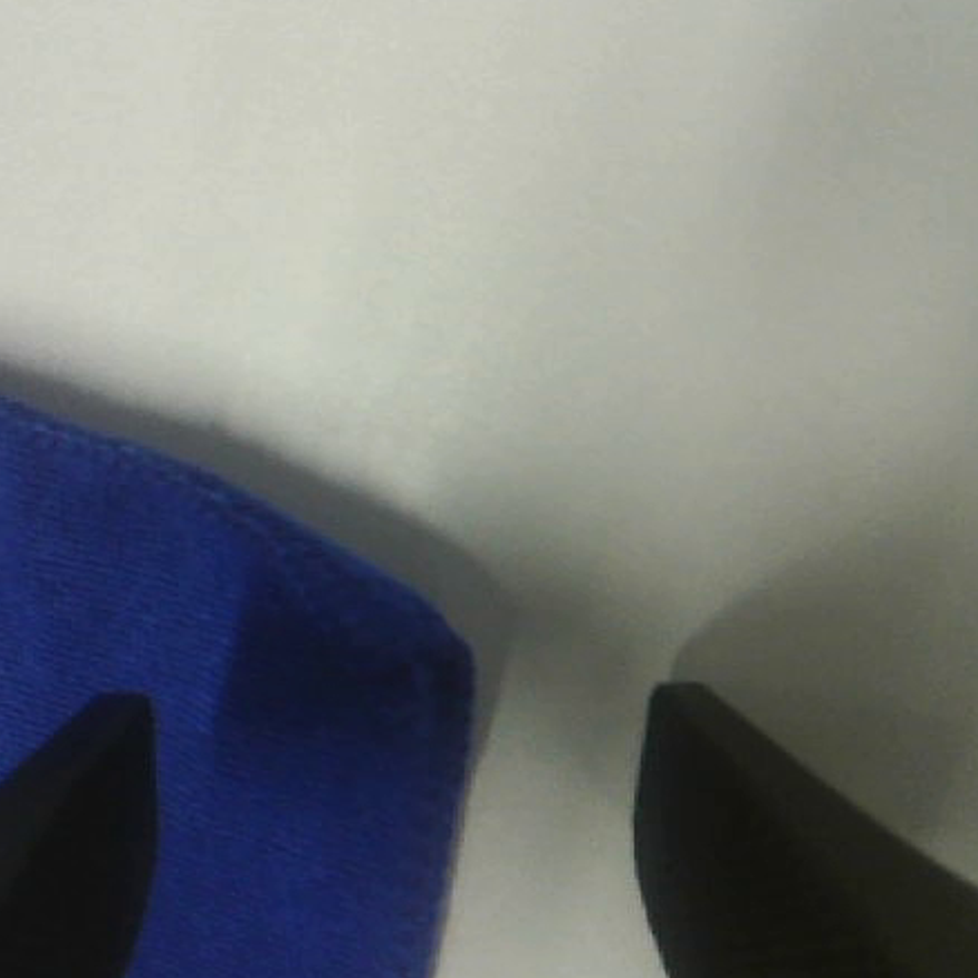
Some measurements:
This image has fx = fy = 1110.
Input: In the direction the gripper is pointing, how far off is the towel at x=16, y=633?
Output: About 31 millimeters
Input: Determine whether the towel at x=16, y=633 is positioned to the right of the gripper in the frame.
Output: No
